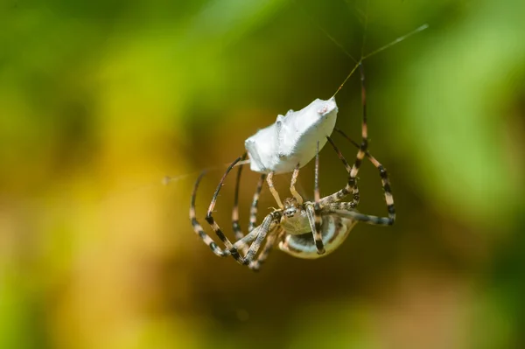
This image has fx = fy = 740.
Say how far the white silk-wrapped prey at (292, 138) is from the spider at (298, 212). Give it in centimeters.

3.3

From this vantage point, how far off is the spider? Give it in centimeters.

17.1

Checking: how far is the white silk-wrapped prey from my camera right now? Give it in centimeters.

14.2

Is the point at (466, 32) at a shallower depth than the point at (31, 35)?

Yes

Can you tell how far the point at (148, 9) is from the camera? Give it in centimeters.

21.4

